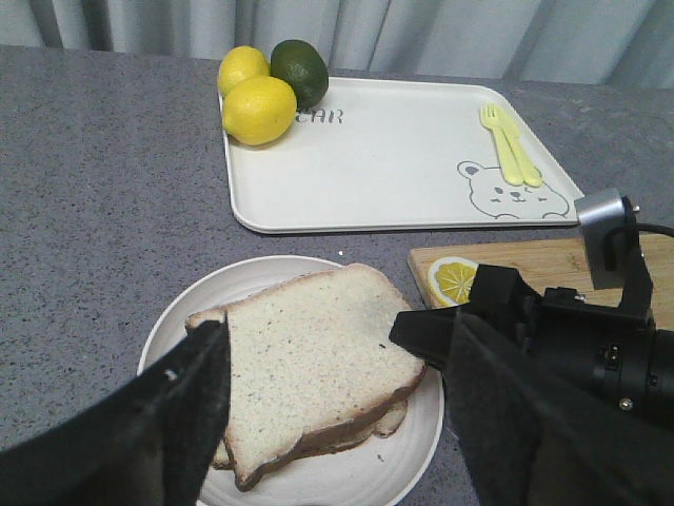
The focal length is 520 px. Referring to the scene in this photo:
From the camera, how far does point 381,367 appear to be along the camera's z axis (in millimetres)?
325

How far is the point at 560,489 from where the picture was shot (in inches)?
2.91

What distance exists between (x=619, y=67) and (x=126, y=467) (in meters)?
0.964

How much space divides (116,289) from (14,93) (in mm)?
287

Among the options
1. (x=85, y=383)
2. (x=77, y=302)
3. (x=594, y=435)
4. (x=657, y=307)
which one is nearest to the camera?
(x=594, y=435)

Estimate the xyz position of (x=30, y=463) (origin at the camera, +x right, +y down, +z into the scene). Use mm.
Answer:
(-38, 29, 64)

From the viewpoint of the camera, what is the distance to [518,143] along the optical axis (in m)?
0.627

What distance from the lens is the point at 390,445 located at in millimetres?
336

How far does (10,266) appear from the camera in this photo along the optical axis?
1.270ft

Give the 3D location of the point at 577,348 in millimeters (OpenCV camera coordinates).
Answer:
(119, 59, 258)

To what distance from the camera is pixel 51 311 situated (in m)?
0.367

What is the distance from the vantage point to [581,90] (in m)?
0.784

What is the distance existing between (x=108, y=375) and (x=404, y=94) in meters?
0.490

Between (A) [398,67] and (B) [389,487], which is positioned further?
(A) [398,67]

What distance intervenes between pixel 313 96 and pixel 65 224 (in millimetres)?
285

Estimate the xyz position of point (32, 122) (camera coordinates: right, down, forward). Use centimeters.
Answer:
(-29.7, -10.4, 50.6)

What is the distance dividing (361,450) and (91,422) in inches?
11.34

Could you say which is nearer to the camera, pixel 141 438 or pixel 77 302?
pixel 141 438

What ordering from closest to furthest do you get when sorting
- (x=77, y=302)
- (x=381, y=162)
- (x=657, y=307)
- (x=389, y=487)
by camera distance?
(x=389, y=487)
(x=77, y=302)
(x=657, y=307)
(x=381, y=162)

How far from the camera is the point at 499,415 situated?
0.090 m

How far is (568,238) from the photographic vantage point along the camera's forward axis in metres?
0.499

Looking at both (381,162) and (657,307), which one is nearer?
(657,307)

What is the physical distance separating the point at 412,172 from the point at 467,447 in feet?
1.531
